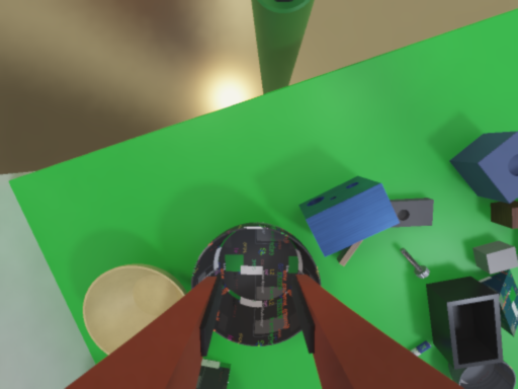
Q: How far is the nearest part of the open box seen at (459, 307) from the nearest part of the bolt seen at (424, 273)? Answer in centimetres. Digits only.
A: 2.4
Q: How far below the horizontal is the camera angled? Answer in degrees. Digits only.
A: 79
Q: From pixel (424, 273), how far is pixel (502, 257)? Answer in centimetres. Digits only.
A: 10.3
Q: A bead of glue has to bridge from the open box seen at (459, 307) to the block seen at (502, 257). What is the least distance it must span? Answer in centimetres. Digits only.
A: 1.7
